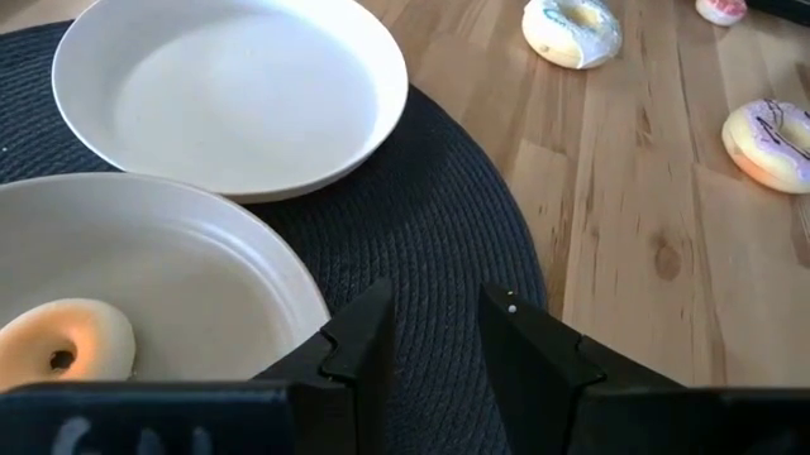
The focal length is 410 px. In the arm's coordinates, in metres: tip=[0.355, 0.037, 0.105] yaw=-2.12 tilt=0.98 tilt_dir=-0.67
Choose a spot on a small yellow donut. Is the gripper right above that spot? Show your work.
Small yellow donut: pixel (63, 348)
Where the gripper would land: (392, 395)
Gap right in the picture: about -0.128 m
Gap up in the picture: about 0.004 m
Picture right, in the arm's axes = (cos(yaw), sin(yaw)) = (cos(-2.12), sin(-2.12)) = (-0.522, -0.853)
Picture up, in the arm's axes = (-sin(yaw), cos(yaw)) = (0.853, -0.522)
Move = gap right * picture right + gap up * picture up = -0.128 * (-0.522, -0.853) + 0.004 * (0.853, -0.522) = (0.070, 0.107) m
Goal = tip + move = (0.355, 0.037) + (0.070, 0.107) = (0.425, 0.144) m
Distance to move = sqrt(0.070^2 + 0.107^2) = 0.128 m
Lined up (within 0.02 m)? 0.128 >= 0.02, so no
